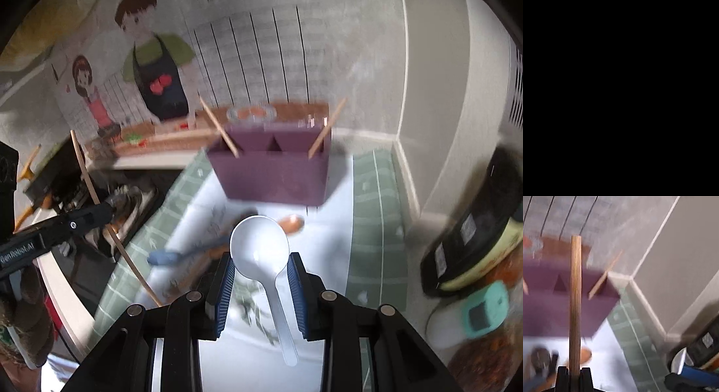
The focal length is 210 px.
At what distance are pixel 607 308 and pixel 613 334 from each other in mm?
107

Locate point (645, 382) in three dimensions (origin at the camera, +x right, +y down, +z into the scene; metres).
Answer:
(0.055, 0.168, 0.383)

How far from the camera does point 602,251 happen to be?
47.9 centimetres

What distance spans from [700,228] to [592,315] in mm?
286

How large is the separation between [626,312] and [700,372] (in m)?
0.293

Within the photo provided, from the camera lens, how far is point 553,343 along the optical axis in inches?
13.56

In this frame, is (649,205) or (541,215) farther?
(649,205)

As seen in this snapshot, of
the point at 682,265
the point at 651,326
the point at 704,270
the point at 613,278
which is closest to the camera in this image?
the point at 704,270

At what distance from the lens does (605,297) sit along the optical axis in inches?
15.15

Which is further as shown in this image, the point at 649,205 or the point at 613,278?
the point at 613,278

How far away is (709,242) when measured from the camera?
38.6 centimetres

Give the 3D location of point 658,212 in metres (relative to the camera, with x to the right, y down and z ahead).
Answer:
(0.096, -0.191, 0.464)

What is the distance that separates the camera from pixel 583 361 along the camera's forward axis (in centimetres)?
34.0

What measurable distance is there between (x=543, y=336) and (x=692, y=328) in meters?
0.335

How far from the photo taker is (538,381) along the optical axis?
270 mm

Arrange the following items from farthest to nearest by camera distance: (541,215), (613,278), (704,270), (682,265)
1. (613,278)
2. (682,265)
3. (704,270)
4. (541,215)

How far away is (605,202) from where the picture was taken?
1.309 ft

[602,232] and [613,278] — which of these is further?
[613,278]

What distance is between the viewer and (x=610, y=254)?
494mm

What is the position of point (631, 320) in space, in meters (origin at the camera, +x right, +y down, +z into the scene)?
(0.026, 0.061, 0.481)

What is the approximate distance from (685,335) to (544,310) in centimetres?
33.7

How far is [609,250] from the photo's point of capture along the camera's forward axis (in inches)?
19.06

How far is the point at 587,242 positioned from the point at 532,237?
12.1 cm
